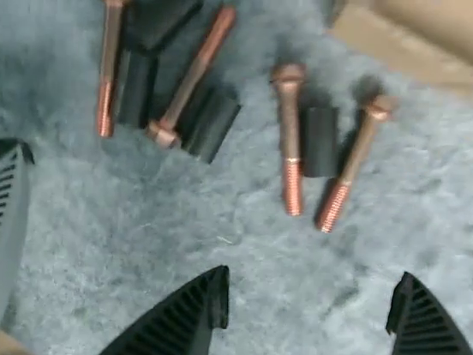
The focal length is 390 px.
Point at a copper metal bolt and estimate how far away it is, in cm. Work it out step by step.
Pixel: (380, 109)
Opposite edges: (318, 228), (386, 95)
Span in the image = sqrt((386 - 318)**2 + (228 - 95)**2) = 149 px
Actual span ~ 7.3 cm
Distance from the camera = focal length * actual span / span in the image = 390 * 7.3 / 149 = 19.1 cm
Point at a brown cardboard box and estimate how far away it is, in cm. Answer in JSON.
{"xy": [459, 46], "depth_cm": 19.0}
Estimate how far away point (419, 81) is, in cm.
19.4
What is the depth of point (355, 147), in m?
0.19
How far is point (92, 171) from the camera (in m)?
0.21
